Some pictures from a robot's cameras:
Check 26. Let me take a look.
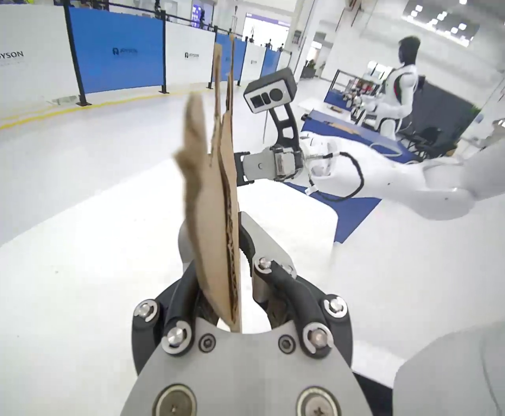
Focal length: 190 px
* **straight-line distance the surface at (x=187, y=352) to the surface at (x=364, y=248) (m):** 1.96
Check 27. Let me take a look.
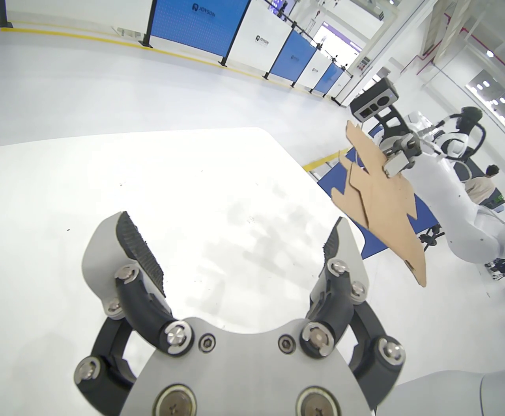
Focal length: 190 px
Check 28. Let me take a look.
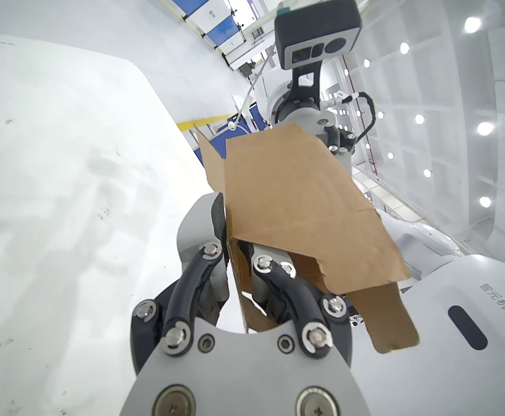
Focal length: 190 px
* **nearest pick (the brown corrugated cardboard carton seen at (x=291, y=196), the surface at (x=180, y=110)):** brown corrugated cardboard carton seen at (x=291, y=196)
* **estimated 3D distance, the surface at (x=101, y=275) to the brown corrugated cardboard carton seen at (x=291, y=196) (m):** 0.29
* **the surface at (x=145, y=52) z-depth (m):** 2.02
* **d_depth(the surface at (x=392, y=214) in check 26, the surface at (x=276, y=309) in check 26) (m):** 2.14
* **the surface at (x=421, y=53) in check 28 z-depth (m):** 3.76
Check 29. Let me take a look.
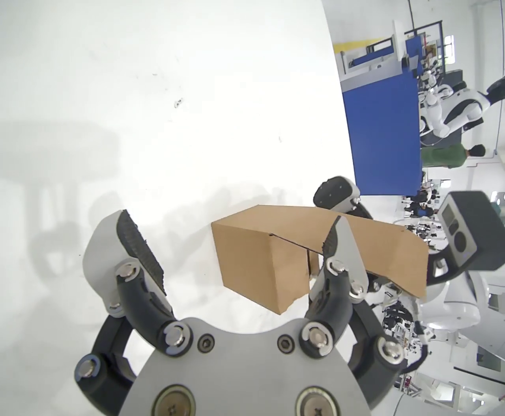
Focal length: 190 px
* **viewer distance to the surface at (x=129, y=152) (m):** 0.15
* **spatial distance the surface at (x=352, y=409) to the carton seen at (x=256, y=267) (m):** 0.13
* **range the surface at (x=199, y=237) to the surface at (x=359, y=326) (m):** 0.16
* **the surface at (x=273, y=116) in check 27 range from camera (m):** 3.03
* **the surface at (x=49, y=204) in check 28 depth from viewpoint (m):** 0.23
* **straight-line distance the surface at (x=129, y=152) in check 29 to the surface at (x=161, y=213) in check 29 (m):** 0.06
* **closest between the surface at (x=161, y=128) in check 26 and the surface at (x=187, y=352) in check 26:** surface at (x=187, y=352) in check 26
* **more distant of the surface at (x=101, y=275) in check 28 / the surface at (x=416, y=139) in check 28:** surface at (x=416, y=139) in check 28
